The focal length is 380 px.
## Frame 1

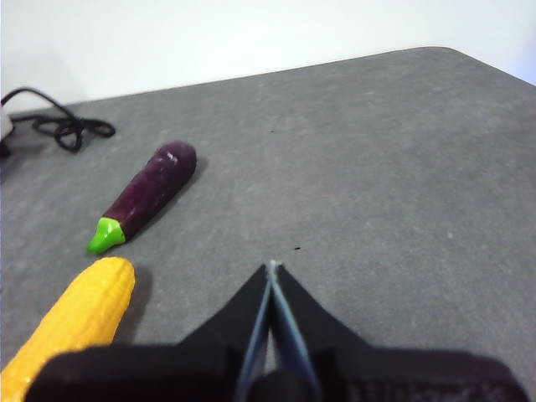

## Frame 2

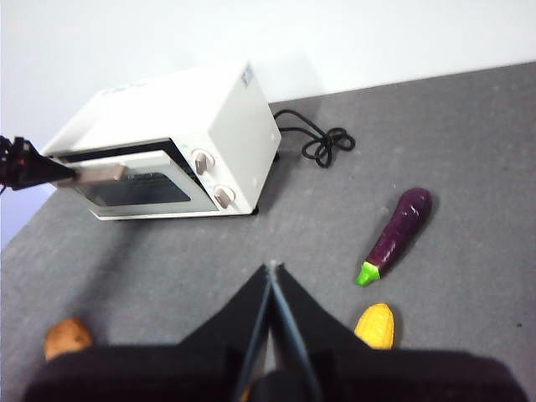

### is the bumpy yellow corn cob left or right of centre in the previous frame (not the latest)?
Left

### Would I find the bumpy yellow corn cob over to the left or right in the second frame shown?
Right

